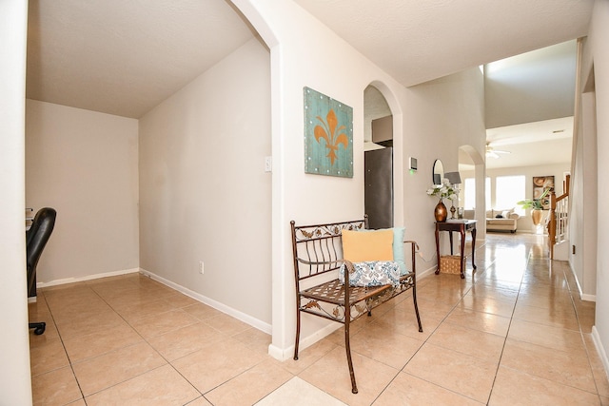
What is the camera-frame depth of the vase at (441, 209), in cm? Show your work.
Edge pixels: (441, 199), (441, 222)
True span across the line of sight ≈ 32.6 cm
Span in pixels = 222 − 199 = 23 px
Focal length ≈ 270 px
Distance = focal length × true span ÷ span in pixels = 270 × 32.6 ÷ 23 = 382.7 cm
